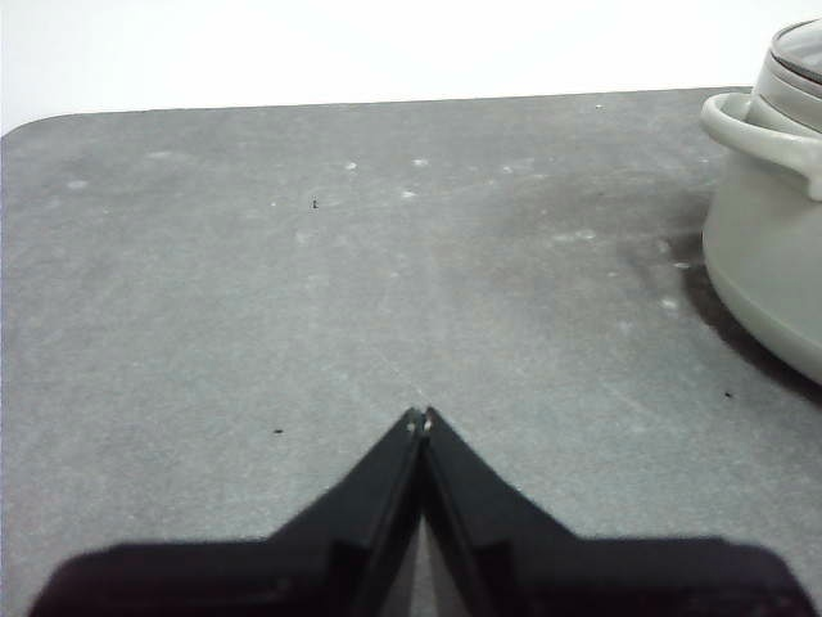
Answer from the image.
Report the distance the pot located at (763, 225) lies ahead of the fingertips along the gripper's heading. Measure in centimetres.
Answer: Roughly 15.7 cm ahead of the tips.
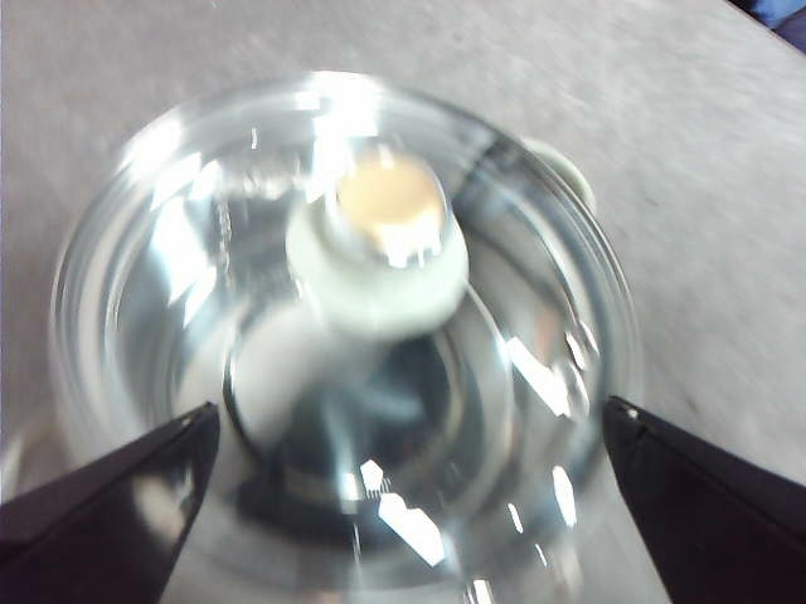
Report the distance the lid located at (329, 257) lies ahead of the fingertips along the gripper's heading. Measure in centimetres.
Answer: Roughly 7.9 cm ahead of the tips.
